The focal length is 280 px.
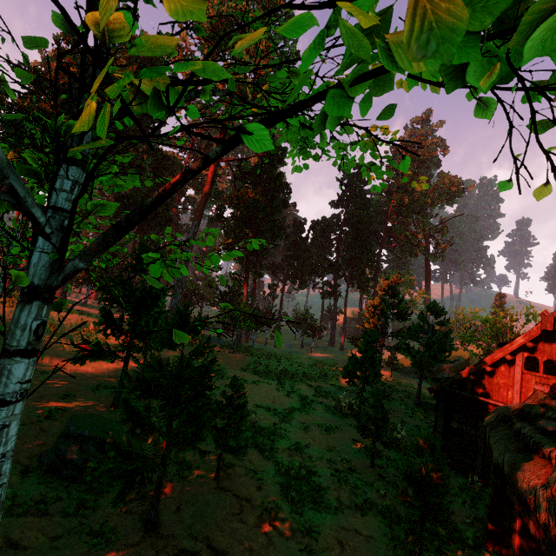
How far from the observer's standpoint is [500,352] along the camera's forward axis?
1288cm

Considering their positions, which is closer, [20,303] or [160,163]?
[20,303]

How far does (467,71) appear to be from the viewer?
229cm

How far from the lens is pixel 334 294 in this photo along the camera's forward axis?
172 feet

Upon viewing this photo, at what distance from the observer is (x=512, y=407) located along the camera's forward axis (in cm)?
916

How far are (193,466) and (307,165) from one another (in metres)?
12.0

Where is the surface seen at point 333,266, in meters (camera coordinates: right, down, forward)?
(9.98, -2.12, 50.28)

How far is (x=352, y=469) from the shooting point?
12.5 meters

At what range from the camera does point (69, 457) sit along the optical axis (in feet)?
30.3

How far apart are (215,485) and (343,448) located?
7465 millimetres

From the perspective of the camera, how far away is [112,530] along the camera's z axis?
7.49m

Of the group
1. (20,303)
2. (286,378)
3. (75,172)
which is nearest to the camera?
(20,303)

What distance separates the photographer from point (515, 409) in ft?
29.9

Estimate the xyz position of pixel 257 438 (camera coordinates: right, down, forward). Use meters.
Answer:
(-1.02, 8.04, 13.94)

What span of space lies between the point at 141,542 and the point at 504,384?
15.4 m

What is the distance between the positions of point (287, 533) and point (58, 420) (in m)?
10.8

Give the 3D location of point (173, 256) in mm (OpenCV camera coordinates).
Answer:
(-2143, -436, 5691)

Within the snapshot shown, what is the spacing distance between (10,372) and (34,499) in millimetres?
8039

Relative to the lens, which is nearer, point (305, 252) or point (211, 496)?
point (211, 496)

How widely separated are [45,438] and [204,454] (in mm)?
8276

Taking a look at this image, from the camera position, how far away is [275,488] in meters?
10.4

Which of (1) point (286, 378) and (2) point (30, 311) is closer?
(2) point (30, 311)

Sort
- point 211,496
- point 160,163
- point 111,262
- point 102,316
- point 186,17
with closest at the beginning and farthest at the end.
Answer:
point 186,17 < point 211,496 < point 111,262 < point 102,316 < point 160,163
